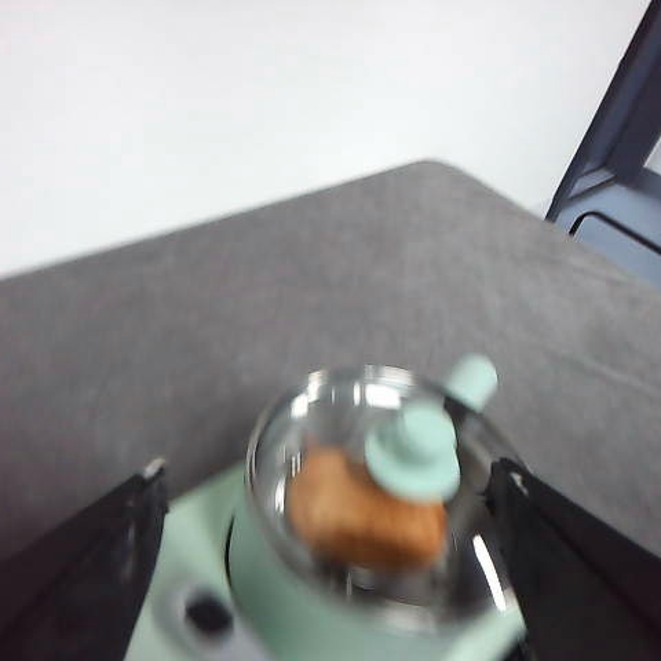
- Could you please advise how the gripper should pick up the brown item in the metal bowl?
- Please move the mint-green piece resting against it out of the way first, then grasp the brown item gently by its sides and lift it straight up.
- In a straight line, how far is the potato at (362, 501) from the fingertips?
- 8.1 inches
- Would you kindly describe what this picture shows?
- A gripper is reaching over a mint-green appliance on a grey surface, with a brown potato-like item and a mint-green knobbed piece in its shiny metal bowl.
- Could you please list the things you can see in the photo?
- There is a mint-green appliance with a shiny metal bowl, a brown potato-like item, a mint-green object with a rounded knob, a grey surface, and dark gripper fingers.
